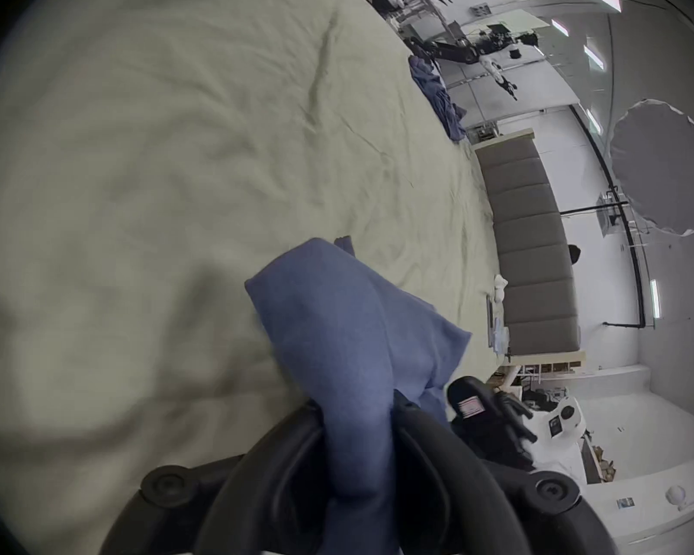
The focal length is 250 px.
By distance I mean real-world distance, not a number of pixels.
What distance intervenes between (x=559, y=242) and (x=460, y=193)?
684 mm

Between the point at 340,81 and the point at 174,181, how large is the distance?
23.6cm

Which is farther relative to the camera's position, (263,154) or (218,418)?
(263,154)

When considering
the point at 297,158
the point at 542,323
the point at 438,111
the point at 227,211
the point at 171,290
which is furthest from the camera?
the point at 542,323

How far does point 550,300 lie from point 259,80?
1.187 metres

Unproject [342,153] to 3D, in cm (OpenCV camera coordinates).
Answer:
(-0.6, -11.5, 21.0)

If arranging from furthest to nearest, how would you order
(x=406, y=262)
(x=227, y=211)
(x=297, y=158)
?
(x=406, y=262), (x=297, y=158), (x=227, y=211)

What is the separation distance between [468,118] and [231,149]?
322.2cm

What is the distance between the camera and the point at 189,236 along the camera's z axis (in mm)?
106

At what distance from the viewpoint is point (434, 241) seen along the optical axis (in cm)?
35.7

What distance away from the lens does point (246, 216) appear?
13.2 cm

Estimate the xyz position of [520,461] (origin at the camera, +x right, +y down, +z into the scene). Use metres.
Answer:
(0.147, 0.159, 0.135)

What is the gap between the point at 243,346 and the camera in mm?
120

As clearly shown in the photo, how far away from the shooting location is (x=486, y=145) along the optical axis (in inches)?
43.47

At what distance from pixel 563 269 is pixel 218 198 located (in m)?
1.207

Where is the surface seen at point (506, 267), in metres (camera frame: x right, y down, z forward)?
(0.726, -0.050, 0.968)

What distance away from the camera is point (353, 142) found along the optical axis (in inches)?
8.96

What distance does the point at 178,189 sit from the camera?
0.333 ft

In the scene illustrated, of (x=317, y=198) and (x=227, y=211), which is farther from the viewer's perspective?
(x=317, y=198)

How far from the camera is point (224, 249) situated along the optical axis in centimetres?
12.0

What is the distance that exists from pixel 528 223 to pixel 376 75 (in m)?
0.992

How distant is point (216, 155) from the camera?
119 mm

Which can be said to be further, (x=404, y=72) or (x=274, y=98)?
(x=404, y=72)
